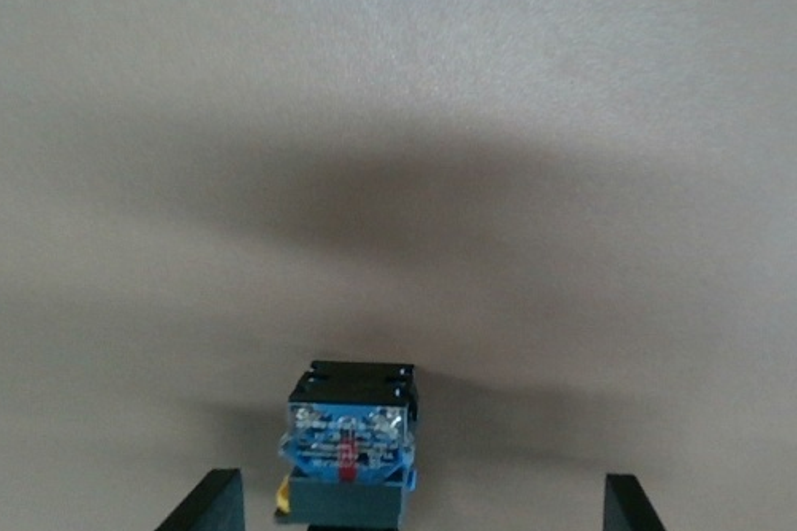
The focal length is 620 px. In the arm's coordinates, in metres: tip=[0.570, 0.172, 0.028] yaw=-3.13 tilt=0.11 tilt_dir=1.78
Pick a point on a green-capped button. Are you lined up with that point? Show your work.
Green-capped button: pixel (350, 517)
Going straight down, the gripper lands at: (432, 429)
Gap right in the image ~ -0.022 m
Gap up in the image ~ -0.012 m
Image right, in the arm's axes = (cos(yaw), sin(yaw)) = (cos(-3.13), sin(-3.13)) = (-1.000, -0.012)
Image up, in the arm's axes = (-sin(yaw), cos(yaw)) = (0.012, -1.000)
Move = gap right * image right + gap up * image up = -0.022 * (-1.000, -0.012) + (-0.012) * (0.012, -1.000) = (0.022, 0.012) m
Target = tip + move = (0.570, 0.172) + (0.022, 0.012) = (0.592, 0.184) m
Distance to move = sqrt(0.022**2 + 0.012**2) = 0.025 m
Lined up (within 0.02 m)? 0.025 >= 0.02, so no
